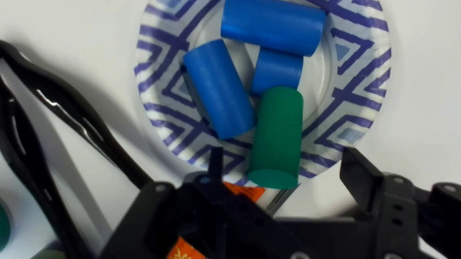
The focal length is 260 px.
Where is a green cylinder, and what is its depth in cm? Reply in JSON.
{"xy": [277, 140], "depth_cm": 15.3}
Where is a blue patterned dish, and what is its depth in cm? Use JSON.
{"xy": [360, 68], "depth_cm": 16.4}
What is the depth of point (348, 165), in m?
0.150
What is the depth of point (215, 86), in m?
0.164
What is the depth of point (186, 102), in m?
0.179
